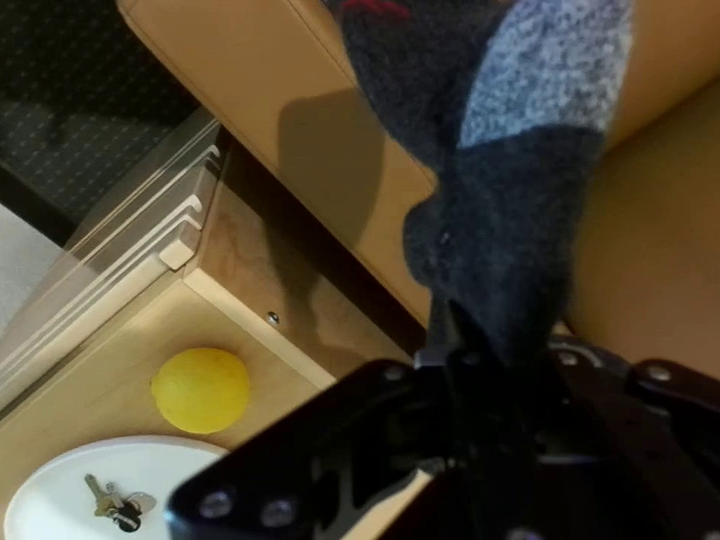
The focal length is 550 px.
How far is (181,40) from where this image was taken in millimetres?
380

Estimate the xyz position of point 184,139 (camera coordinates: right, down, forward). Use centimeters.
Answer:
(-26.8, -20.0, 86.1)

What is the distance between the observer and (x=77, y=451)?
51.3 centimetres

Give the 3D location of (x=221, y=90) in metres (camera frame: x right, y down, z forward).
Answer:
(-0.098, -0.129, 0.401)

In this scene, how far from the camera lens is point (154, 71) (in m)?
1.07

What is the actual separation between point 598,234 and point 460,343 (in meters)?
0.65

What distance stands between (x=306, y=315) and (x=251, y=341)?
0.08m

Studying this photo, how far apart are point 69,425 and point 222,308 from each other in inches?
7.46

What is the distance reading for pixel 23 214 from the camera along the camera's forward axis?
3.549 feet

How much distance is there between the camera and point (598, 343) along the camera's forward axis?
24.50 inches

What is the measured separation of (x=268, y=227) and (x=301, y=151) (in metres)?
0.18

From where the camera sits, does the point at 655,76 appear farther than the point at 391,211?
Yes

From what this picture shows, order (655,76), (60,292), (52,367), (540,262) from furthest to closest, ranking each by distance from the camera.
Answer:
(655,76), (60,292), (52,367), (540,262)

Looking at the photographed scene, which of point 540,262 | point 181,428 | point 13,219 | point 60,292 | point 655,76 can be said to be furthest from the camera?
point 13,219

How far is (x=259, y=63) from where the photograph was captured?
0.39 m

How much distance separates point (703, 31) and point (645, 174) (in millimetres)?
209

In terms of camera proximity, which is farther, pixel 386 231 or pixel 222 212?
pixel 222 212

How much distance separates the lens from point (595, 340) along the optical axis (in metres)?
0.63

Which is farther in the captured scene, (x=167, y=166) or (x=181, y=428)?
(x=167, y=166)

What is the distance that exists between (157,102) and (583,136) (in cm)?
112.2

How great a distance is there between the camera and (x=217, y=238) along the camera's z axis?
50.0 centimetres

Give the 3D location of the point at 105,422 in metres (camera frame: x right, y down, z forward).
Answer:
(-0.229, 0.138, 0.511)

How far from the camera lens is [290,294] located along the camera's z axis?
0.54 metres
